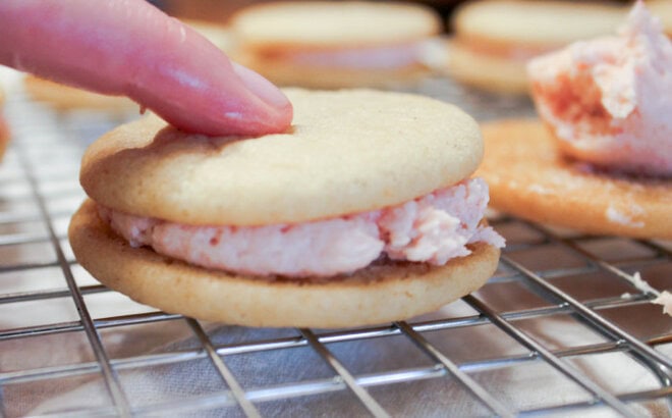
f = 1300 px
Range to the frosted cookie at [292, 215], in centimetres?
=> Looks like 18.6 centimetres.
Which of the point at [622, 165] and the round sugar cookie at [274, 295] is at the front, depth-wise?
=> Looks like the round sugar cookie at [274, 295].
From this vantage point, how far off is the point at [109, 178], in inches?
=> It's roughly 7.9 inches from the lens.
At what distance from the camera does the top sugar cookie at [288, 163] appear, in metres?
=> 0.190 metres or so.
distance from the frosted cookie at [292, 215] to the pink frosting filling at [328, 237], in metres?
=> I get 0.008 metres.
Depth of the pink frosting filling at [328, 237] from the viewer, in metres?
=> Maybe 0.191 metres.
